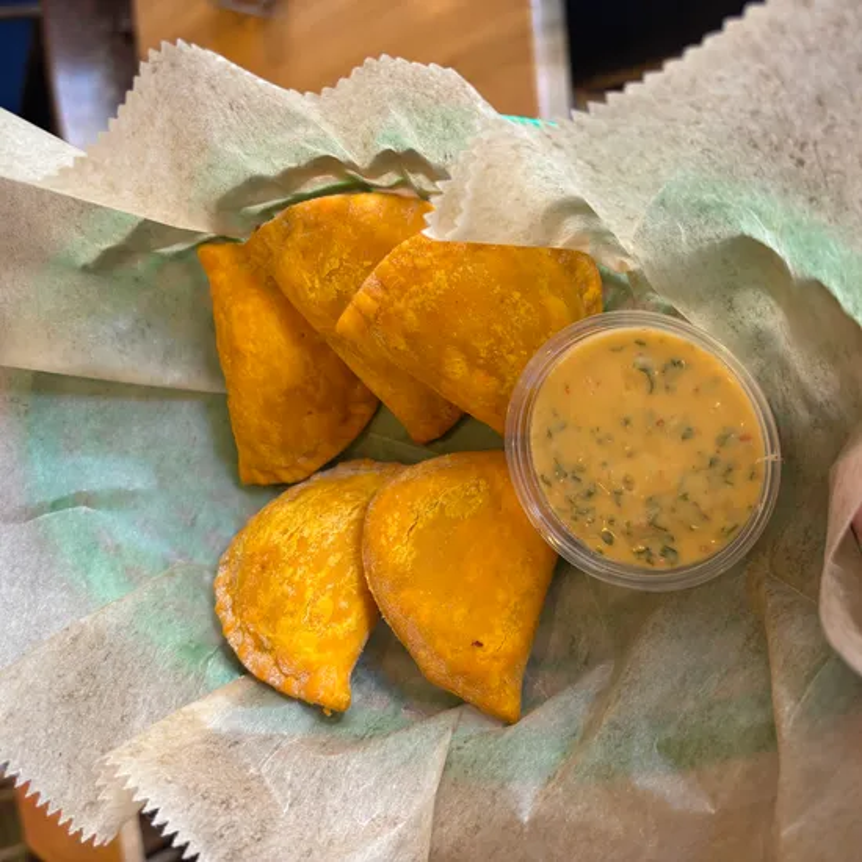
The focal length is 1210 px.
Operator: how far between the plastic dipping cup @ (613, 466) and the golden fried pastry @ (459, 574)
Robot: Approx. 2.1 inches.
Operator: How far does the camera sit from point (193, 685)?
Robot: Approx. 13.1 inches.
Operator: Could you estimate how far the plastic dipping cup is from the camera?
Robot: Approx. 11.5 inches.
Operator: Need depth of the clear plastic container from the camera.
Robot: Approx. 12.1 inches.
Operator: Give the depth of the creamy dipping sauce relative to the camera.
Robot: Approx. 11.4 inches.
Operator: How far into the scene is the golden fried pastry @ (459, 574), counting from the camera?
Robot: Approx. 12.4 inches.
